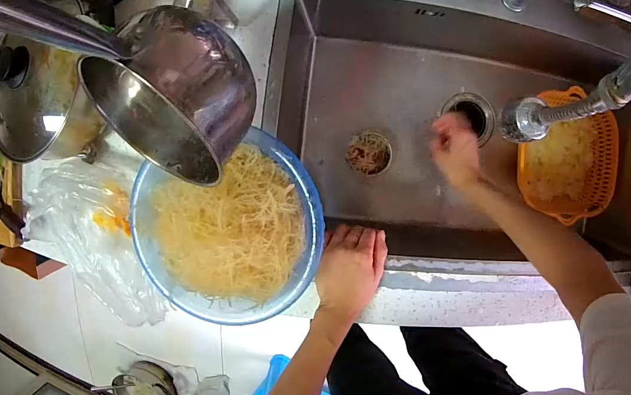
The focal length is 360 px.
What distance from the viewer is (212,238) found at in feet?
1.248

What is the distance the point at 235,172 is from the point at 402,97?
1.221ft

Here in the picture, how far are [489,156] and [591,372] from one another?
555 millimetres

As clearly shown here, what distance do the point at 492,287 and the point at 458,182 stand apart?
0.167 meters

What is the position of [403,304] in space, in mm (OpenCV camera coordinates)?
(122, 155, 494)

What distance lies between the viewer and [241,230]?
390mm

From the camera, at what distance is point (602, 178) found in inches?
22.07

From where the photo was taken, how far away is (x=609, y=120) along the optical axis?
518 mm

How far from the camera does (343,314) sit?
44.8 centimetres

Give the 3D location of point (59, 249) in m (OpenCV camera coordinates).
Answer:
(-0.435, 0.095, 0.497)

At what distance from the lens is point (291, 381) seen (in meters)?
0.387

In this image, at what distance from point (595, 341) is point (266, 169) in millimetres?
394

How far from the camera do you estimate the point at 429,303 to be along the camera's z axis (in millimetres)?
489

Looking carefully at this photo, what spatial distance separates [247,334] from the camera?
1405 millimetres

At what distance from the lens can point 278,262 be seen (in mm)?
420

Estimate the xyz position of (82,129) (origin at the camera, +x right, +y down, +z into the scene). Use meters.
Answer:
(-0.334, -0.087, 0.434)
